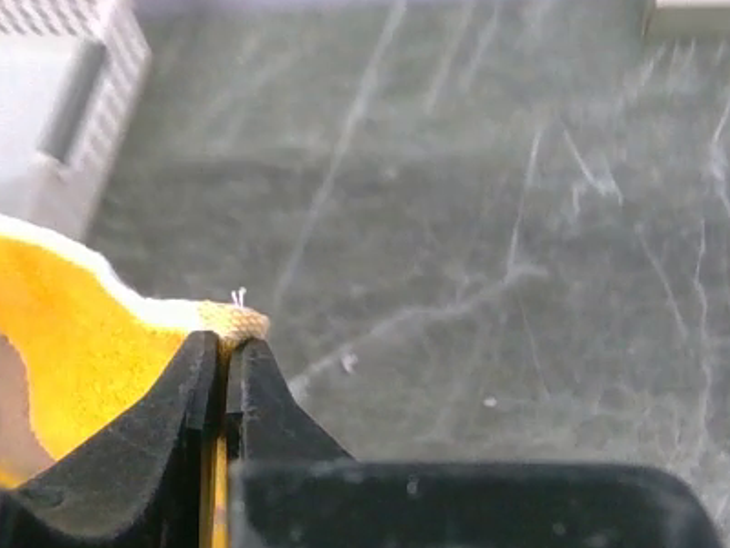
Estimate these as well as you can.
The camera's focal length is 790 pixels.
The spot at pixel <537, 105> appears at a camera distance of 19 inches.
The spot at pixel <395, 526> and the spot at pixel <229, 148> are 19 inches apart.
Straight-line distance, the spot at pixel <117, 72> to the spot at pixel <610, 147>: 12 inches.
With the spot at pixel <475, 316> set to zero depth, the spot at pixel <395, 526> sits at -16 inches.
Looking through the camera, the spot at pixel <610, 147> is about 19 inches away.
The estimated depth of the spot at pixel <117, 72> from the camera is 19 inches.
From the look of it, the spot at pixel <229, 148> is 20 inches from the camera.
